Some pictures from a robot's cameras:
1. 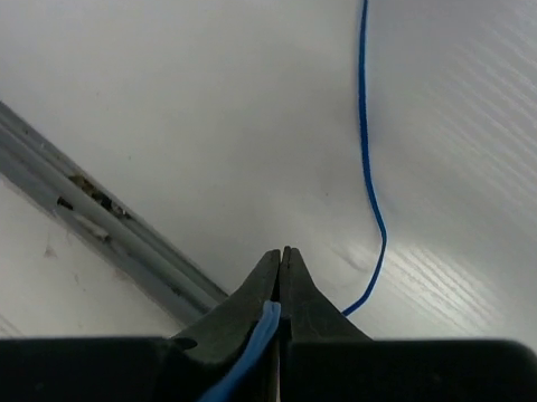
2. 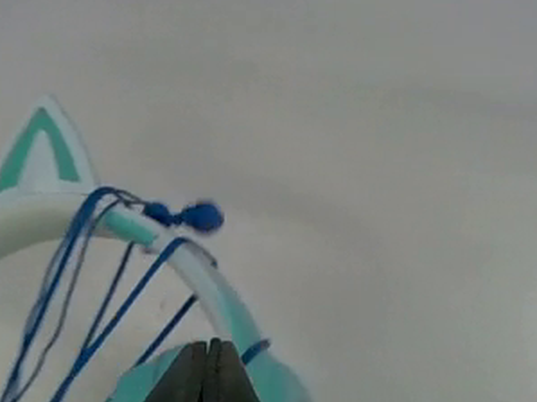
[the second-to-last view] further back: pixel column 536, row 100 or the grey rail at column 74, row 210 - the grey rail at column 74, row 210
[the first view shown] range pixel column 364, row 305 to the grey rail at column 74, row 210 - 16 cm
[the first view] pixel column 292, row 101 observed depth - 18 cm
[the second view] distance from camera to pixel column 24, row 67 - 58 cm
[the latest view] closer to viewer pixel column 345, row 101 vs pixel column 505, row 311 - pixel column 505, row 311
